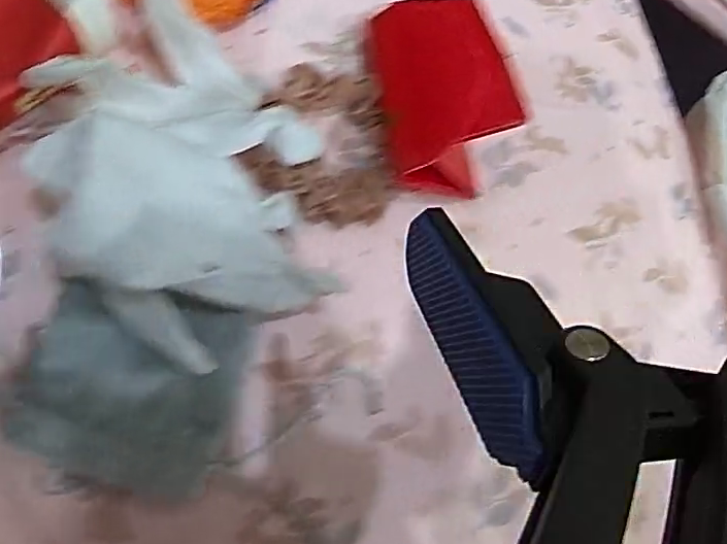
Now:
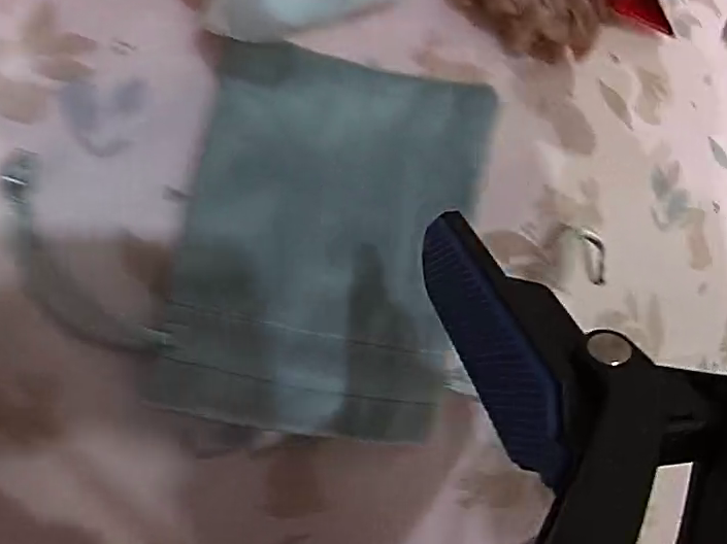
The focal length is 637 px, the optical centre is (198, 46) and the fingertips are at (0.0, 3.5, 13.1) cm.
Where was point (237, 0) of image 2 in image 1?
[67, 233]
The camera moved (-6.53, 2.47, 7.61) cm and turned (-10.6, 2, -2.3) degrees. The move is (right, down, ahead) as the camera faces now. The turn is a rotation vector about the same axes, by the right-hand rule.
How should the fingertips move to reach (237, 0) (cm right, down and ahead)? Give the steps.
Match in image 1: (67, 233)
Lens distortion: small
Without the rotation = (67, 233) rotated by (10.6, -2, 2.3) degrees = (44, 106)
Parallax in x = 44 - 237 = -193 px
Pixels from centre = 44 - 198 = -154 px
Depth = (focal length · move right - pixels from centre · move ahead) / parallax = (637 · (-6.53) - (-154) · 7.61) / (-193) = (-4159.61 - (-1171.94)) / (-193) = -2987.67 / (-193) = 15.5 cm
Right of the camera = (x - centre x) · depth / focal length = (237 - 198) · 15.5 / 637 = 0.9 cm
Down from the camera = (y - centre y) · depth / focal length = (0 - 46) · 15.5 / 637 = -1.1 cm
Offset = (right, down, depth) - fingertips = (0.9, -1.1, 15.5) - (0.0, 3.5, 13.1) = (0.9, -4.6, 2.4) cm
Would closing now pinch that exact spot? no
